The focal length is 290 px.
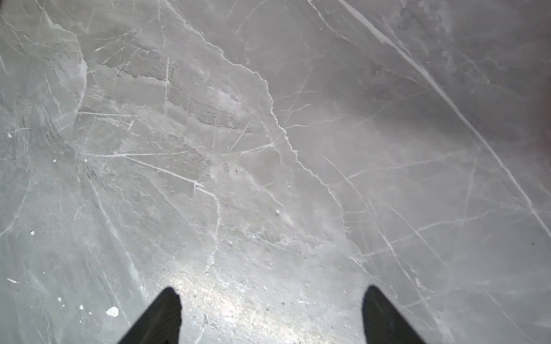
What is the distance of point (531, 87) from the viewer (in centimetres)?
20.3

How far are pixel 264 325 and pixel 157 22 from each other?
0.273m

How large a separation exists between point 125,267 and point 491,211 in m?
0.302

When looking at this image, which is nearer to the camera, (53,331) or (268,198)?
(268,198)

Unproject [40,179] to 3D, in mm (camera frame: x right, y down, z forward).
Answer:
(-246, 6, 299)

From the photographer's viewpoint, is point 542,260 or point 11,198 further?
point 11,198

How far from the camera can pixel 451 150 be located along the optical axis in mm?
215

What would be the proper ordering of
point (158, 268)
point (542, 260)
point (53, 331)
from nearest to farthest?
1. point (542, 260)
2. point (158, 268)
3. point (53, 331)

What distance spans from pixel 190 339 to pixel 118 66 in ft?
0.811

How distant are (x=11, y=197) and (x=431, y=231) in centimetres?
40.7

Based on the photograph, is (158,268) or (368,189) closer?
(368,189)

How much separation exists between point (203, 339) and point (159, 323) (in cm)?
20.7

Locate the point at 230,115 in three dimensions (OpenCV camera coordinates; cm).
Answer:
(-3.9, -4.8, 25.1)

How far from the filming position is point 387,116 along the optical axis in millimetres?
224

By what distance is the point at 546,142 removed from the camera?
0.665 ft

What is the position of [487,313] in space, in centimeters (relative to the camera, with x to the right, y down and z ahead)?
(14.4, 8.9, 21.5)

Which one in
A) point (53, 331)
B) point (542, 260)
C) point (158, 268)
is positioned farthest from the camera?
point (53, 331)

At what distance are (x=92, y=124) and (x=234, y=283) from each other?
20.2 cm

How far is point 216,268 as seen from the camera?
258mm

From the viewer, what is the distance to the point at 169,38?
0.262 meters

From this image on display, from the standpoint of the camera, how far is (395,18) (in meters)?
0.219

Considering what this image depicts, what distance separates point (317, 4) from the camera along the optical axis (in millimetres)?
232

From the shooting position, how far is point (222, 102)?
0.252m
